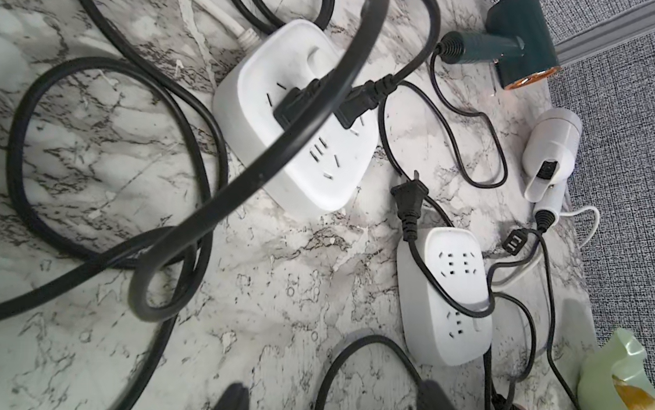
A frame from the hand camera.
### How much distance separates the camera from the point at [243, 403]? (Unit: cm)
8.8cm

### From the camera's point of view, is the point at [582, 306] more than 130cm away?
no

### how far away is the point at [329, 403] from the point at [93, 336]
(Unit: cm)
13.7cm

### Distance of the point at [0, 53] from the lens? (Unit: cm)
14.8cm

